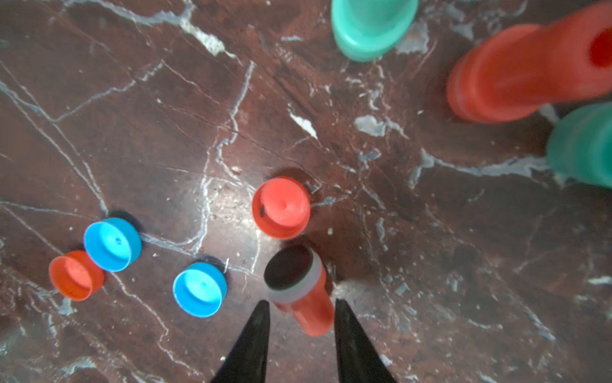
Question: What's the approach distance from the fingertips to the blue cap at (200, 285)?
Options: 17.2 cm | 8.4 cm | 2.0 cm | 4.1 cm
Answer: 2.0 cm

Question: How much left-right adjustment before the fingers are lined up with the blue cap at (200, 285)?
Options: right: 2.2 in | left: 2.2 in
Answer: left: 2.2 in

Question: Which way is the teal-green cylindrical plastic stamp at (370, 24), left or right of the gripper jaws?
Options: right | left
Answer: right

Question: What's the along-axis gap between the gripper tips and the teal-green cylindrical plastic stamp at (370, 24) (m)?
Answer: 0.012 m

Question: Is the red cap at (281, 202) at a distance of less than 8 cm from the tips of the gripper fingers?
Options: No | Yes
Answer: Yes

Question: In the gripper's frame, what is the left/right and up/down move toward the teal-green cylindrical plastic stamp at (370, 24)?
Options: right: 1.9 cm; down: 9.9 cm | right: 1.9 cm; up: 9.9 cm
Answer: right: 1.9 cm; up: 9.9 cm

